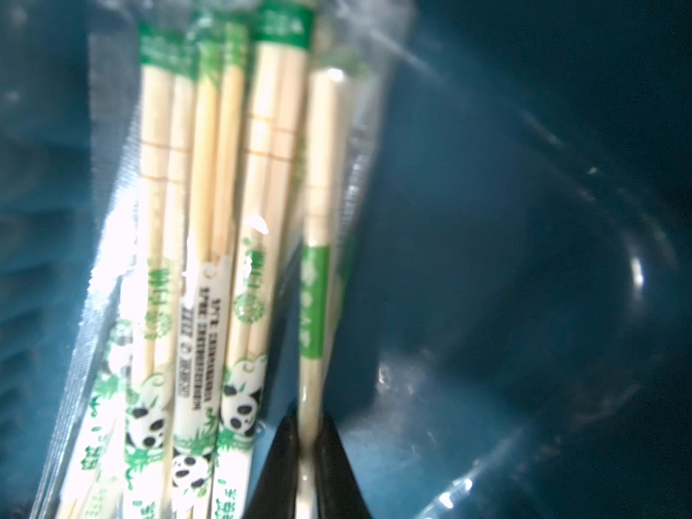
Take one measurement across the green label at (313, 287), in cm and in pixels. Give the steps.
Real span ≈ 2.6 cm
Opposite edges: (310, 358), (316, 247)
Span in the image = √((316 - 310)² + (358 - 247)²) = 111 px
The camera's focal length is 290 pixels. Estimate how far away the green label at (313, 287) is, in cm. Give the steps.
Depth = focal length · real span / span in the image = 290 · 2.6 / 111 = 6.8 cm
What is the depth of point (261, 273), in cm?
6.4
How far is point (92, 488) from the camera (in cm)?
9.8
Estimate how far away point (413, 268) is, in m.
0.073
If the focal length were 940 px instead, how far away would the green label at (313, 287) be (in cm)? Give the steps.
Depth = focal length · real span / span in the image = 940 · 2.6 / 111 = 22.0 cm
